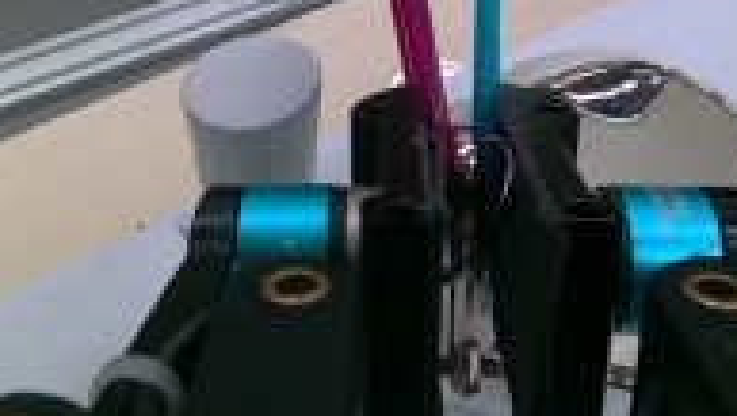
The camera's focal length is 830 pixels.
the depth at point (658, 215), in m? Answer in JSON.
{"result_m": 0.083}
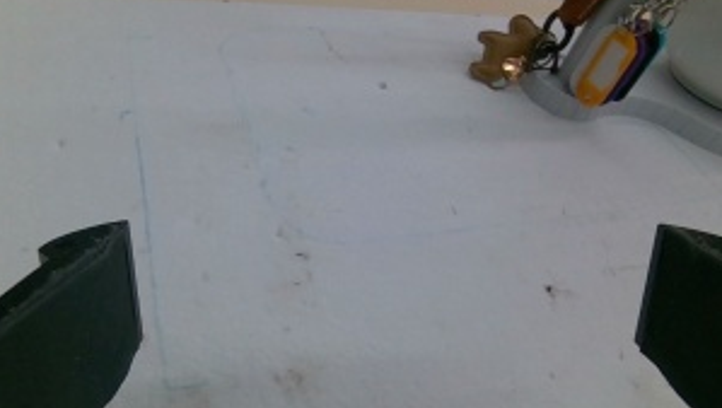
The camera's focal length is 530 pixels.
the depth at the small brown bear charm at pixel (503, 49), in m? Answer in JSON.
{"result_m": 0.352}
